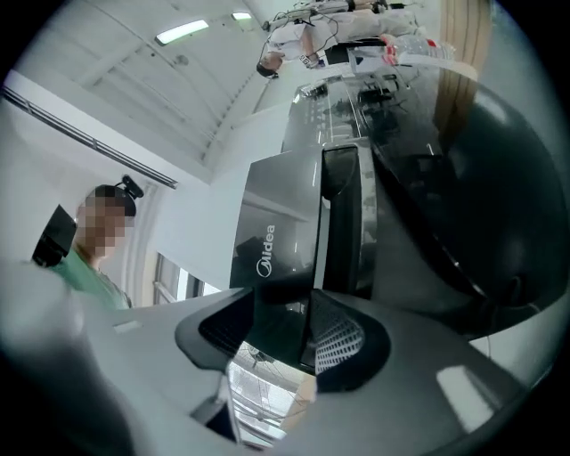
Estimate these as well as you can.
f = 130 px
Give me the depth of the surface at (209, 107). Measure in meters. 1.624m
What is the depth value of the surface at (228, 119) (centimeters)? 189.7cm
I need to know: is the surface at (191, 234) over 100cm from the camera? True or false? true
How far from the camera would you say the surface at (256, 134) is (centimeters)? 153.4cm
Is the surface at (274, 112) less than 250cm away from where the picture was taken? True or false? true
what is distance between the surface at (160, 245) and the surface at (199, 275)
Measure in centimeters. 145.9cm
